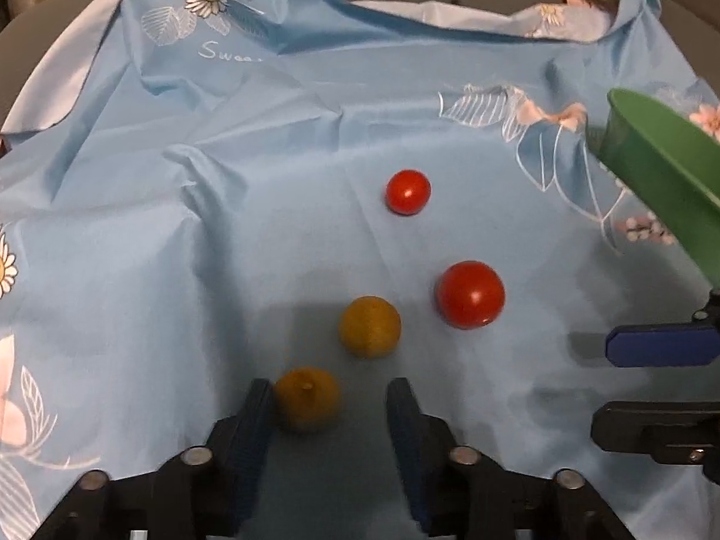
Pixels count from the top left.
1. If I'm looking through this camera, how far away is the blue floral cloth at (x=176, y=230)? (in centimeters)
Roughly 16.3 cm from the viewpoint.
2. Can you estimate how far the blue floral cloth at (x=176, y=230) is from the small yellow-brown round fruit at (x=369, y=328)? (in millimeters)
That's roughly 103 mm.
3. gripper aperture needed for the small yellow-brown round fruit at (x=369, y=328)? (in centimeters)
Just about 2.6 cm.
